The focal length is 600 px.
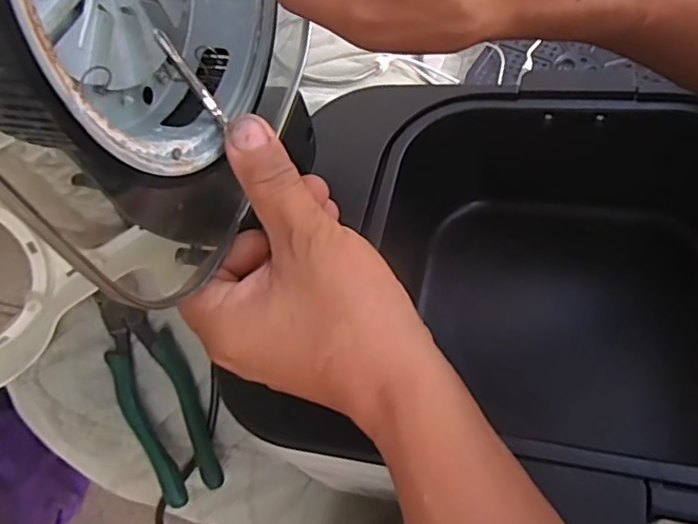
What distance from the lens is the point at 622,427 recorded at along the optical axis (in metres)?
0.423

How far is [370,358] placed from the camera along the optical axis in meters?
0.256

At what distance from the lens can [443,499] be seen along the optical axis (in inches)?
9.50

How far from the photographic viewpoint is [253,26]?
314 millimetres

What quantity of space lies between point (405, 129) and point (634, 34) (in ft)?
0.571

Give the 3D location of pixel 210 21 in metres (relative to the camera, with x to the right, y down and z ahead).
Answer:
(-0.075, -0.130, 0.319)

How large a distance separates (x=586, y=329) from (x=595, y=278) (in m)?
0.041

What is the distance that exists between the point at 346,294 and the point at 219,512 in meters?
0.297

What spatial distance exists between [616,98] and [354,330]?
10.80 inches

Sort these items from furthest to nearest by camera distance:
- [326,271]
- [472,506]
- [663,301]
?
[663,301] > [326,271] > [472,506]

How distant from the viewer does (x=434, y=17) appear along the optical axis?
0.259 metres

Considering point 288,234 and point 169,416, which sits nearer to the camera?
point 288,234

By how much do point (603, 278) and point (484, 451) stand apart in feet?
0.876

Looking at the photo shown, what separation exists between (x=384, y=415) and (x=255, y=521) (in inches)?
10.57

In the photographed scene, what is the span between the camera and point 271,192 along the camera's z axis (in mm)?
278

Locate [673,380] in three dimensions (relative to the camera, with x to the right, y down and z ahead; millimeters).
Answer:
(233, 84, 428)

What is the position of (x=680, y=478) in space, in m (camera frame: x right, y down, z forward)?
(0.155, 0.100, 0.282)

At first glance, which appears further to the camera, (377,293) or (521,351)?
(521,351)

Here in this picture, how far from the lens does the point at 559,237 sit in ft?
1.583

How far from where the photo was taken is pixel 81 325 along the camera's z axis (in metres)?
0.470

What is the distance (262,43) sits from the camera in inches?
12.50

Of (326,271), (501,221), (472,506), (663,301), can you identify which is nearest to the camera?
(472,506)

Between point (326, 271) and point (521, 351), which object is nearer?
point (326, 271)
